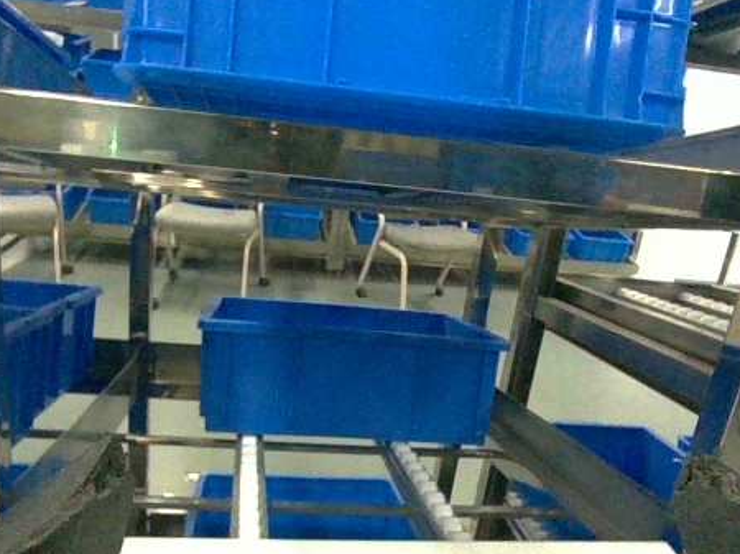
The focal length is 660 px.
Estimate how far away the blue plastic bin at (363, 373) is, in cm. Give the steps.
Actual span ≈ 44.8 cm
Edge pixels: (203, 362), (492, 383)
Span in the image = √((492 - 203)² + (383 - 362)²) = 290 px
Depth = focal length · actual span / span in the image = 660 · 44.8 / 290 = 102.0 cm
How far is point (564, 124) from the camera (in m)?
0.475
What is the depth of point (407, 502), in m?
0.885
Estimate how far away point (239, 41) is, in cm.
43.6
